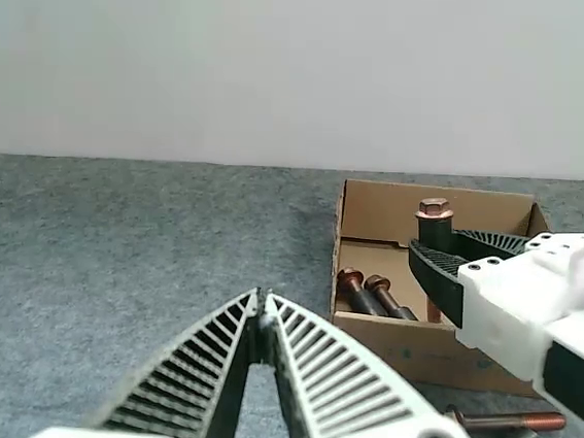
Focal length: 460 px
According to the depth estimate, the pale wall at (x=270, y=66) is 450mm from the camera.
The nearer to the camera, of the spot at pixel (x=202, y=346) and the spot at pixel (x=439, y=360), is the spot at pixel (x=202, y=346).
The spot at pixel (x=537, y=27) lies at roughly 425mm from the camera.
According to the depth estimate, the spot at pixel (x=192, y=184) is 468mm from the camera.
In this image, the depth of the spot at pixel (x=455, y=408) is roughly 265mm.
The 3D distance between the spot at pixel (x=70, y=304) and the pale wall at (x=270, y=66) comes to 276mm.
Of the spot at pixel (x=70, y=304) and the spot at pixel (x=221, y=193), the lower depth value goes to the spot at pixel (x=70, y=304).
